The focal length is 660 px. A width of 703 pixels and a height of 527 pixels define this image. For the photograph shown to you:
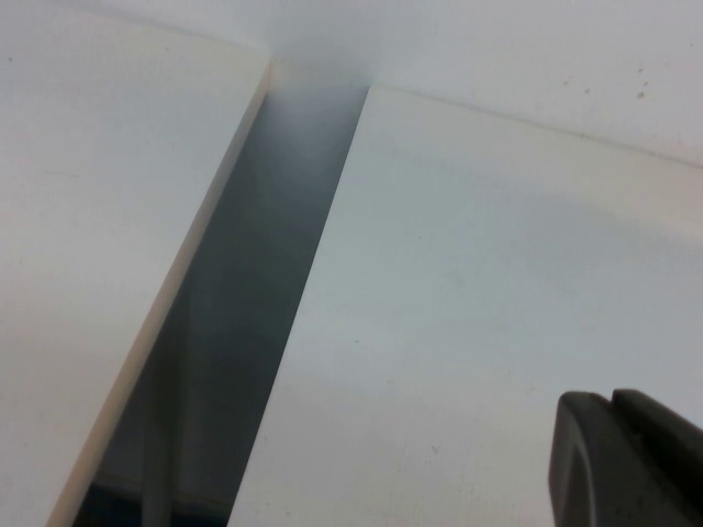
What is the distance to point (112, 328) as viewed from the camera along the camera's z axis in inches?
12.44

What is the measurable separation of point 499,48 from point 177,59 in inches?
10.40

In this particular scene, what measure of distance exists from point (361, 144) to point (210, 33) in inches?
7.38

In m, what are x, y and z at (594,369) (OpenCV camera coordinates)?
(0.131, 0.051, 0.353)

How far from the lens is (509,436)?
1.002ft

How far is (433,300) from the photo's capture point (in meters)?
0.373

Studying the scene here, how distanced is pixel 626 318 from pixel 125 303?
281 millimetres

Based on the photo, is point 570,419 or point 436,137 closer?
point 570,419

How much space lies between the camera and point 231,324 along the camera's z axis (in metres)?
0.767

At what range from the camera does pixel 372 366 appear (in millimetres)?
324

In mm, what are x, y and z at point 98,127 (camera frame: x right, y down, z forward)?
(-168, -98, 451)

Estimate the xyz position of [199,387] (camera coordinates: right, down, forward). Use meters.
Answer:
(-0.186, 0.144, 0.835)

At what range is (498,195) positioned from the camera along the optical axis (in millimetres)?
478

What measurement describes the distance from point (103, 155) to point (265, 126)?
0.211 metres

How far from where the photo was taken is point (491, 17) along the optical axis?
1.731 feet

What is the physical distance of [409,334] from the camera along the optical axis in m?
0.347

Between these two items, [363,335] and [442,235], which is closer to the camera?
[363,335]

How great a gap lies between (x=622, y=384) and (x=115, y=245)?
27.9 centimetres

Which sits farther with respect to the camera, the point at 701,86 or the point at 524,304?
the point at 701,86

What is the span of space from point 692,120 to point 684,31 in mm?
76

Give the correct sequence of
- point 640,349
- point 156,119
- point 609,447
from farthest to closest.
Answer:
1. point 156,119
2. point 640,349
3. point 609,447

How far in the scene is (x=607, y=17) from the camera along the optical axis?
0.512 metres

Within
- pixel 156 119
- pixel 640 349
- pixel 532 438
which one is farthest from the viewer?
pixel 156 119
